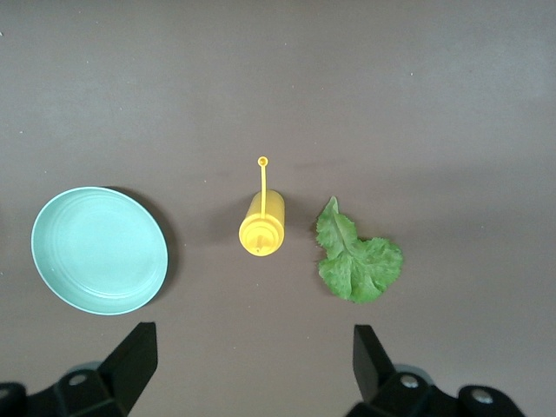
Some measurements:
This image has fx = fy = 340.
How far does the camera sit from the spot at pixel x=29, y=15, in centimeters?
43.5
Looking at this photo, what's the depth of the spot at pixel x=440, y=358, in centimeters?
54.6
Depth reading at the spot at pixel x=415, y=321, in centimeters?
53.0
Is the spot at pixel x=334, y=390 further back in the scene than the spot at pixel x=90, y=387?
yes
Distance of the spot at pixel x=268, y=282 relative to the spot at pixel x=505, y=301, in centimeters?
37.0
